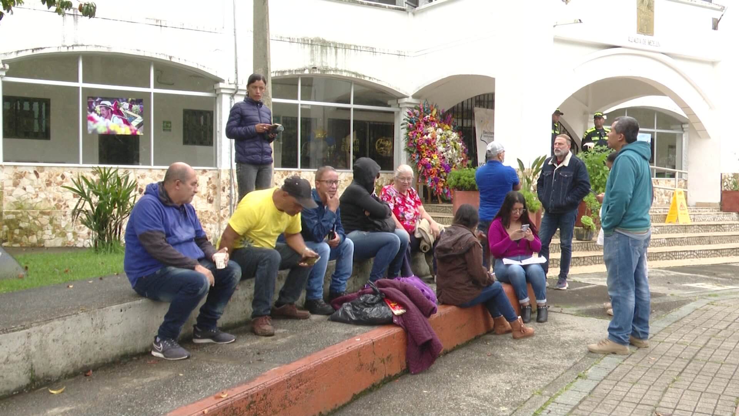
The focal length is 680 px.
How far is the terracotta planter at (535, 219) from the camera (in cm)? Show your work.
Endpoints: (538, 209), (538, 233)
Real size: about 38.2 cm
Size in pixels = 233 - 209 = 24 px
Depth = focal length * real size / size in pixels = 680 * 38.2 / 24 = 1082.3 cm
